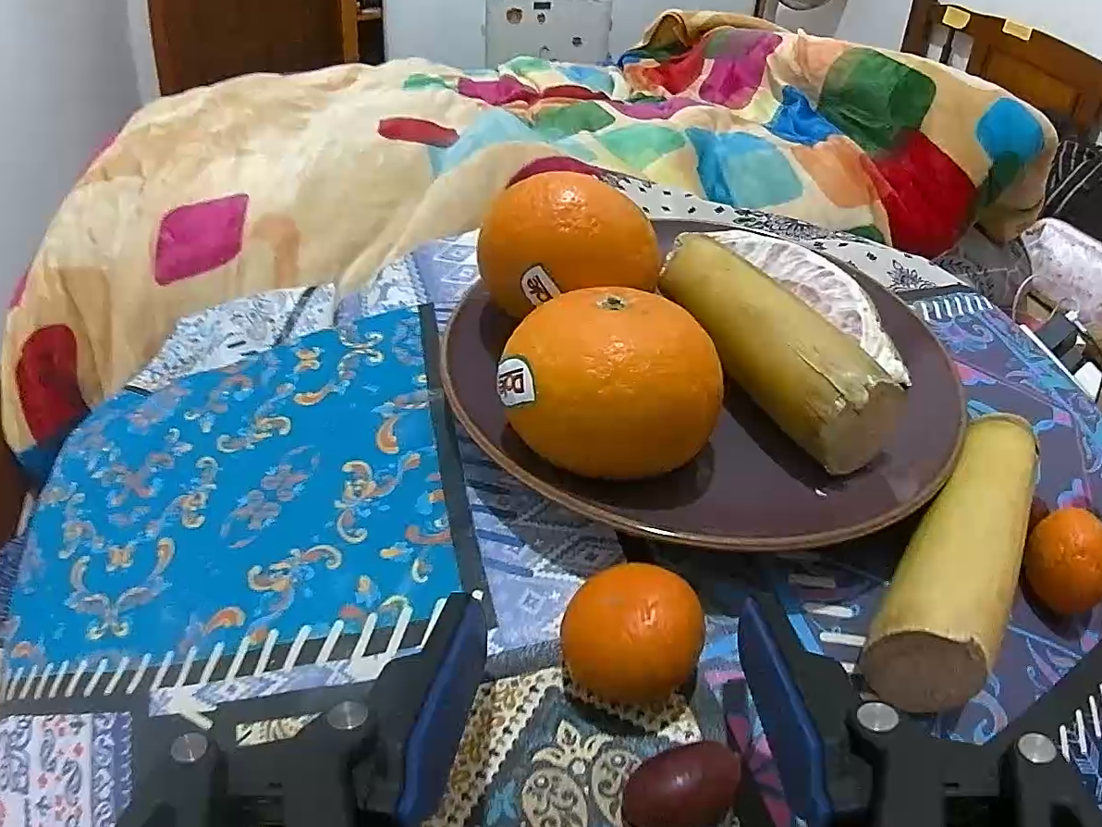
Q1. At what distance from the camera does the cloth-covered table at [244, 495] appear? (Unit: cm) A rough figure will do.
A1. 16 cm.

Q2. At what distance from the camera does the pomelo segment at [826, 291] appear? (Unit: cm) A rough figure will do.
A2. 21 cm.

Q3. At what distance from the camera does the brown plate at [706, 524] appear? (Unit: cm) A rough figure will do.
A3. 15 cm.

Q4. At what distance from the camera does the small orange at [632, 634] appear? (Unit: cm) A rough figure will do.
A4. 12 cm.

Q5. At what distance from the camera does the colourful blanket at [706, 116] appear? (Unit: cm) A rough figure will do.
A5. 54 cm.

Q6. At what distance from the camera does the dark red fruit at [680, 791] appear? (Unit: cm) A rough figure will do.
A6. 10 cm.

